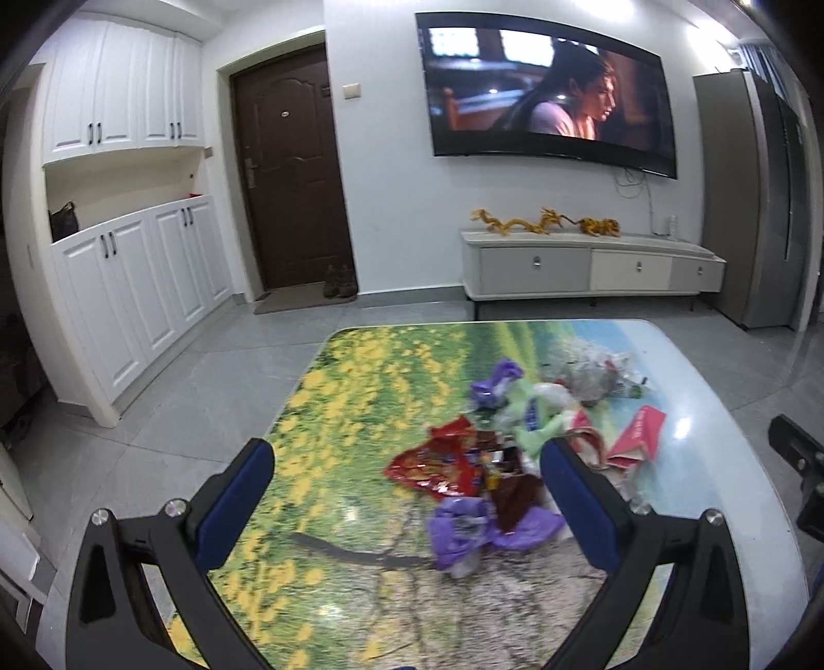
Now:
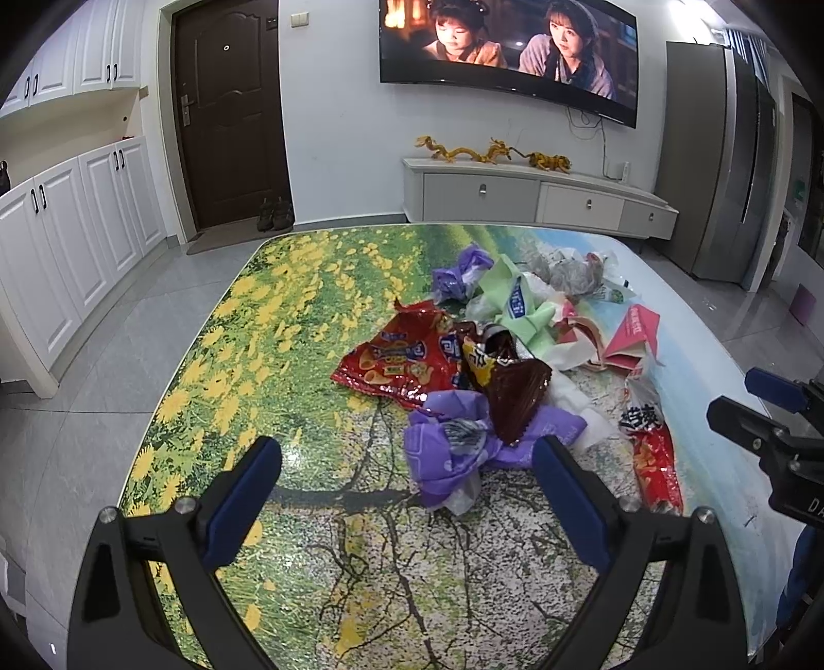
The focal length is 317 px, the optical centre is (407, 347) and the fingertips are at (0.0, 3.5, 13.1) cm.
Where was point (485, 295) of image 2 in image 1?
[511, 406]
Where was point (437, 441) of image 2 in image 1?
[447, 529]
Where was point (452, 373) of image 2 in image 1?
[472, 477]
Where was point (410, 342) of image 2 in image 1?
[443, 452]
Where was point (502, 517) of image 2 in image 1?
[494, 583]
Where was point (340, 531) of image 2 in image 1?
[378, 581]
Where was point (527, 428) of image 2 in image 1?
[518, 522]
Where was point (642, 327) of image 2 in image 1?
[643, 431]
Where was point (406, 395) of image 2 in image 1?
[437, 490]
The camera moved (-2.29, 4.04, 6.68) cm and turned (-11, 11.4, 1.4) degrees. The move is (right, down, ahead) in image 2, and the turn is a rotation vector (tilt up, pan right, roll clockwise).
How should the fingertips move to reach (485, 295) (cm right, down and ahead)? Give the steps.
Same point in image 1: (511, 406)
Lens distortion: too large to triangulate
Estimated depth ≈ 25.3 cm
Right of the camera ≈ 6.4 cm
Down from the camera ≈ -4.2 cm
Offset = (right, down, depth) - fingertips = (6.4, -4.2, 25.3) - (0.0, 3.5, 13.1) = (6.4, -7.7, 12.2) cm
Is that point where the fingertips would close? no
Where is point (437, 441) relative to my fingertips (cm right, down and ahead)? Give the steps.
Same point in image 1: (447, 529)
Lens distortion: too large to triangulate
Estimated depth ≈ 13.3 cm
Right of the camera ≈ 1.3 cm
Down from the camera ≈ 4.1 cm
Offset = (right, down, depth) - fingertips = (1.3, 4.1, 13.3) - (0.0, 3.5, 13.1) = (1.3, 0.6, 0.2) cm
Is that point where the fingertips would close? yes
